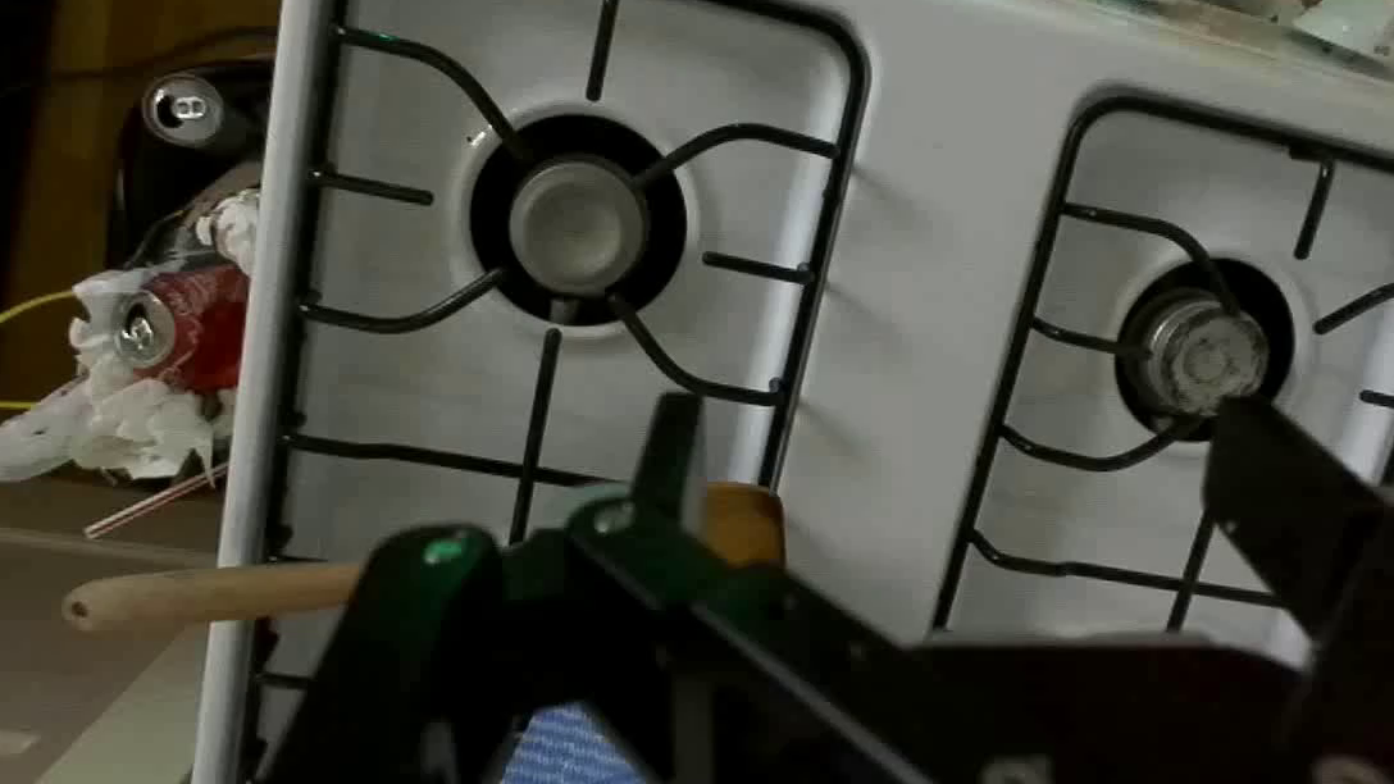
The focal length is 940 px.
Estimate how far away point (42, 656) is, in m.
1.097
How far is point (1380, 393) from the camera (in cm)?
50.4
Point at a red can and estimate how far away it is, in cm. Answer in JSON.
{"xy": [180, 320], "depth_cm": 64.3}
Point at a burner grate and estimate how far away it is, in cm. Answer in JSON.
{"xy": [1312, 151], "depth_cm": 47.3}
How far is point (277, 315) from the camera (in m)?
0.420
